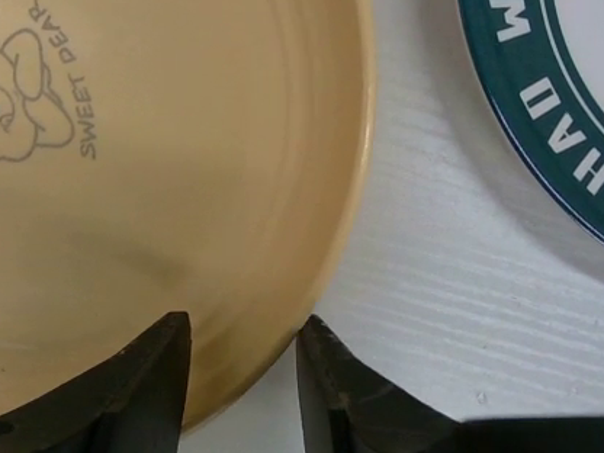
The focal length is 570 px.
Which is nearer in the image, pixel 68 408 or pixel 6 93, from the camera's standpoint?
pixel 68 408

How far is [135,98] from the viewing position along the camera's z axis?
15.1 centimetres

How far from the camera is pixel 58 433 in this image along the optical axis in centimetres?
6.9

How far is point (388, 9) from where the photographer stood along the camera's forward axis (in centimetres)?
15.2

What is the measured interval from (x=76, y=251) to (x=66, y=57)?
0.170ft

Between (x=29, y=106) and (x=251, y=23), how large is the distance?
63mm

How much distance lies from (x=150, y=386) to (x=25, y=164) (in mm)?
87

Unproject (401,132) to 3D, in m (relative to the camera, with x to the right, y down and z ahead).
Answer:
(0.026, -0.025, 0.154)

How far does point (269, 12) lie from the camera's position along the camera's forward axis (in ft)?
0.483

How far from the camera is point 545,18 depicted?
142mm

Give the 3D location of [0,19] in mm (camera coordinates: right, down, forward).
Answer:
(-80, -55, 149)

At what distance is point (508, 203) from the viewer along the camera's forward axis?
0.153 metres

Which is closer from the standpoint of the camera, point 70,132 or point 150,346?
point 150,346

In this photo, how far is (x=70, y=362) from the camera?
152 mm

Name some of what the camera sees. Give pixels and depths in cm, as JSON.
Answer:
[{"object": "bench", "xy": [442, 328], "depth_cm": 15.6}, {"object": "yellow-orange plate", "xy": [66, 156], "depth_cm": 15.2}]

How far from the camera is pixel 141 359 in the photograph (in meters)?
0.103

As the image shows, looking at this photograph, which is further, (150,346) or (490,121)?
(490,121)

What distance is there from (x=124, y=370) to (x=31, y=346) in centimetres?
7.3
